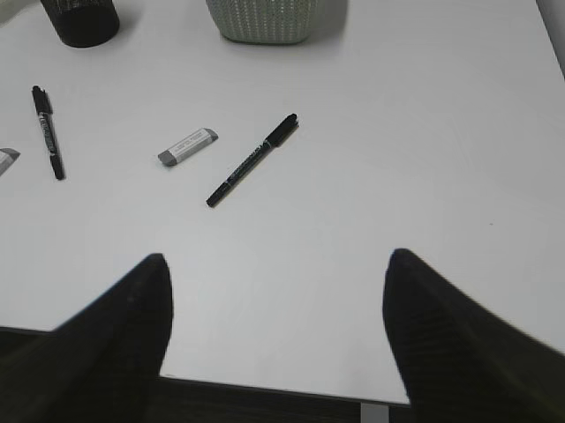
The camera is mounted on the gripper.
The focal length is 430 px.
Q: To grab the basket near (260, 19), do I steer left or right?
A: Left.
Q: How much reach is still needed along the approach axis to get level with the basket?
A: 438 millimeters.
Q: In the gripper's frame of reference, is the basket up or down from the jaws' axis, and how much?
A: 50 millimeters up.
